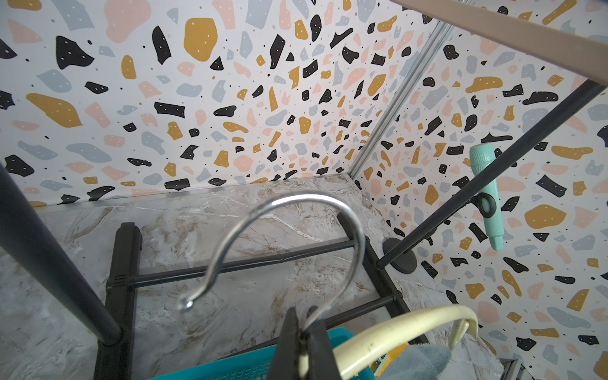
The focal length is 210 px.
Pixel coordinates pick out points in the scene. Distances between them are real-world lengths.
- What is the distance between the spot at (124, 191) and the spot at (235, 16), measured point to point? Roughly is fine. Use a full sentence.
- The estimated distance from the spot at (235, 16) to the spot at (124, 191) is 17 inches.
- Compared with the spot at (124, 191), is the spot at (130, 288) farther from the camera? True or false?
- false
- Which object, the spot at (152, 181) or the spot at (235, 16), has more distance to the camera? Use a full sentence.
- Between the spot at (152, 181) and the spot at (235, 16), the more distant from the lens is the spot at (152, 181).
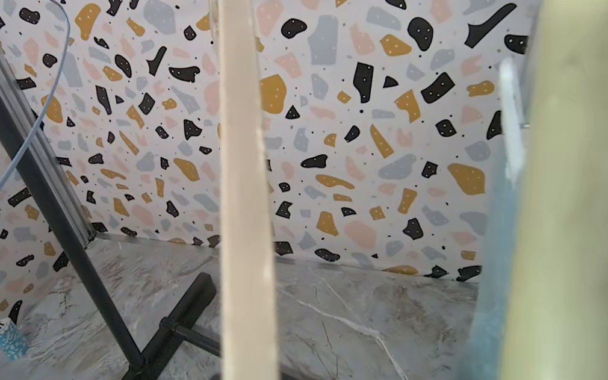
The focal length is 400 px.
- What is the distance between the spot at (339, 63) and the spot at (28, 76), measured point to point? Roughly is fine. Use a full sentence.
- The estimated distance from the spot at (28, 76) to the spot at (339, 63) is 25 inches.
- Compared with the spot at (324, 188), is the spot at (339, 63) farther from the camera? True or false?
- false
- Which object, the spot at (504, 23) or the spot at (206, 172), has more distance to the camera? Use a full sentence.
- Between the spot at (504, 23) and the spot at (206, 172), the more distant from the lens is the spot at (206, 172).
